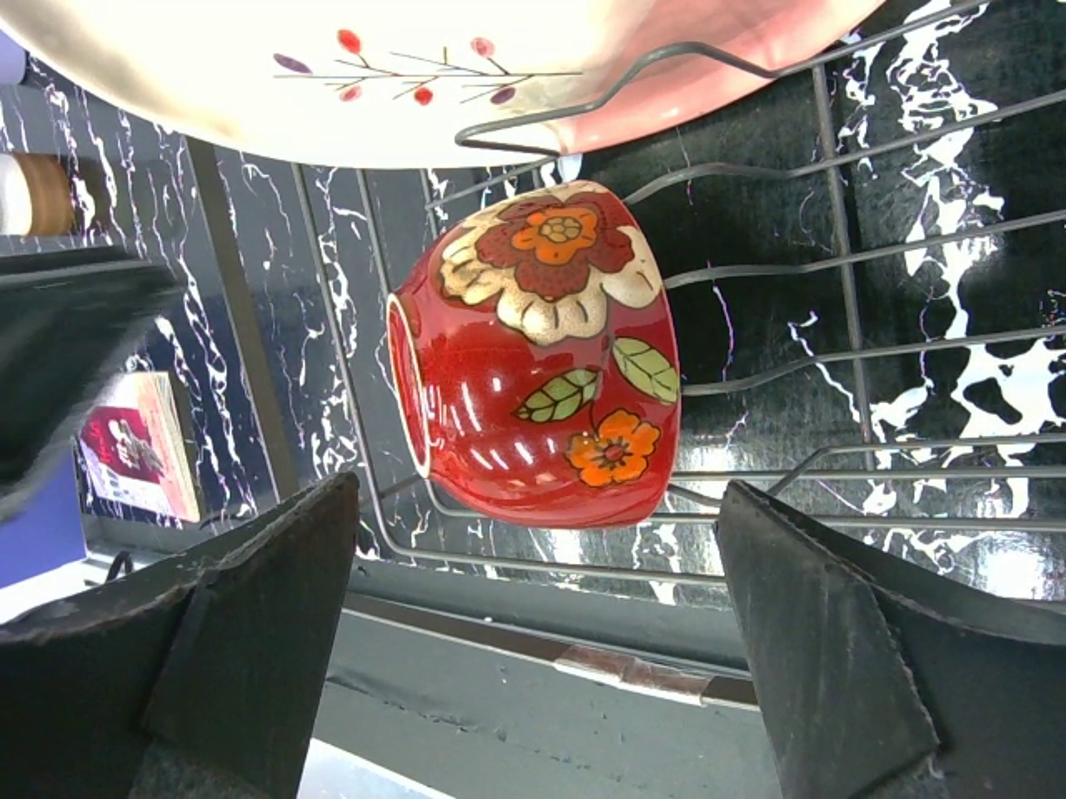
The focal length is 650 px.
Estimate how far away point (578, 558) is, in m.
0.322
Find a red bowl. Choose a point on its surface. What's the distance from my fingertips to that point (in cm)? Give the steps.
Where the fingertips would meet: pixel (531, 491), depth ≈ 14.9 cm
Red bowl: pixel (535, 350), depth ≈ 16.8 cm
Forward = object depth - fingertip depth = 16.8 - 14.9 = 1.9 cm
Right of the fingertips ≈ 0.1 cm
Down from the fingertips ≈ -3.4 cm
Straight-line distance = √(forward² + right² + down²) = √(1.9² + 0.1² + (-3.4)²) = 3.9 cm
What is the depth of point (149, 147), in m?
0.464
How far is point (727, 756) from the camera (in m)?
0.298
